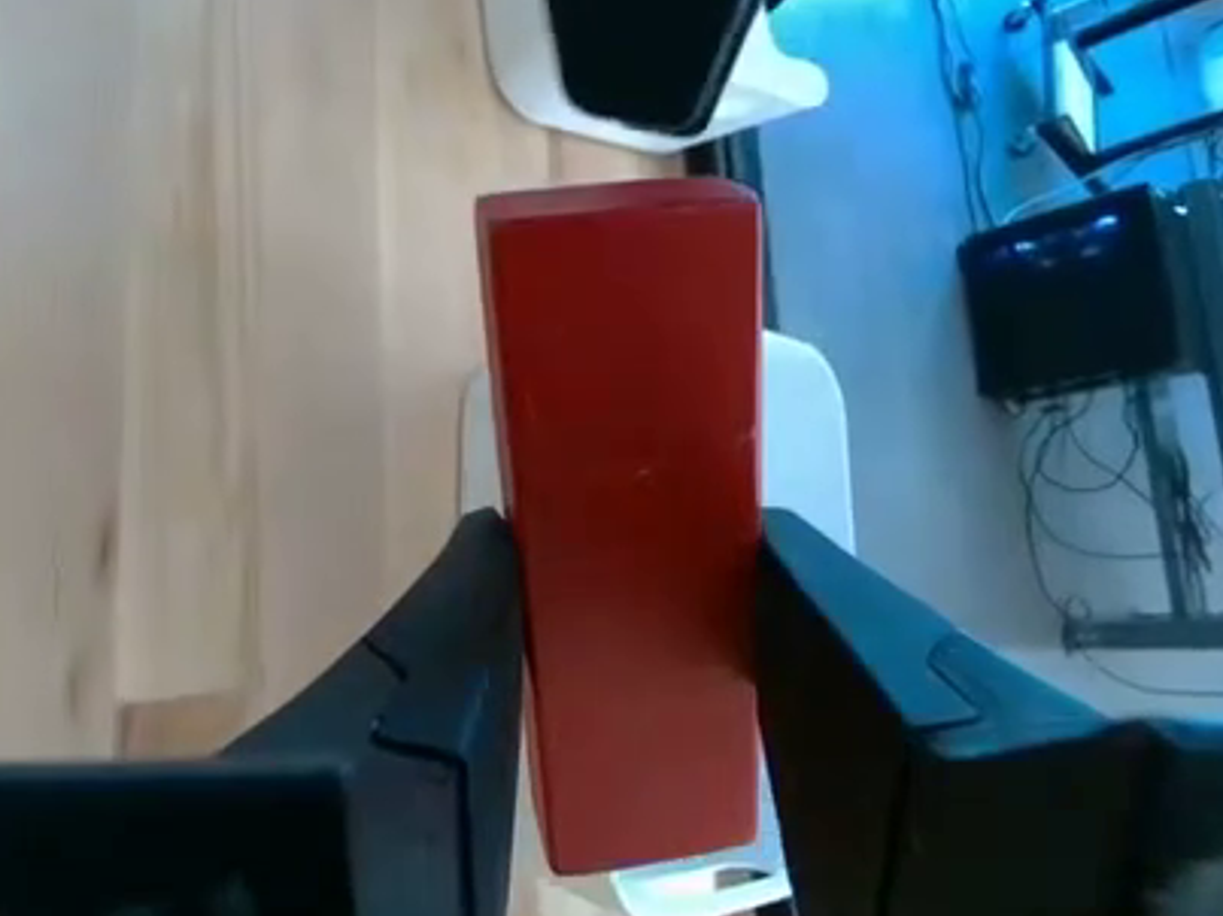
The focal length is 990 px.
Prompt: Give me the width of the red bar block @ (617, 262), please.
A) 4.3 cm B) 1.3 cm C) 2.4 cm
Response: C) 2.4 cm

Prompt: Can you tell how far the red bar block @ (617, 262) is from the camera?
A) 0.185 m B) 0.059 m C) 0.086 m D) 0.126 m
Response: C) 0.086 m

